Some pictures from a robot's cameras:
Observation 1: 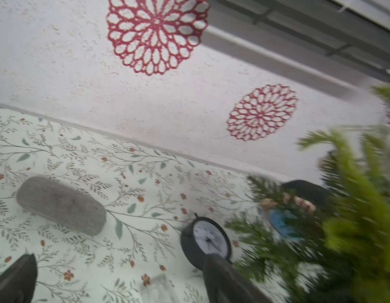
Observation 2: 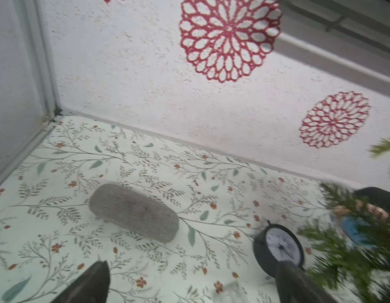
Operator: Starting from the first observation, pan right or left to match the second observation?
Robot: left
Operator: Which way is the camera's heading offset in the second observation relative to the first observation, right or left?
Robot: left
